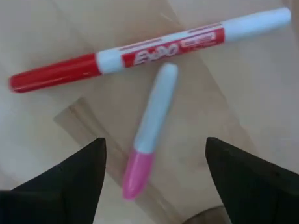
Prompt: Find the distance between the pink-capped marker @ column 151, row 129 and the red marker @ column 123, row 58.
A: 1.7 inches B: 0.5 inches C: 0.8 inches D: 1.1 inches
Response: A

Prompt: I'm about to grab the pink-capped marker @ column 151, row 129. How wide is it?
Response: 0.5 inches

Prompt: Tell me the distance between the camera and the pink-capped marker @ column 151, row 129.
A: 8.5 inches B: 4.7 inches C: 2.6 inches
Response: B

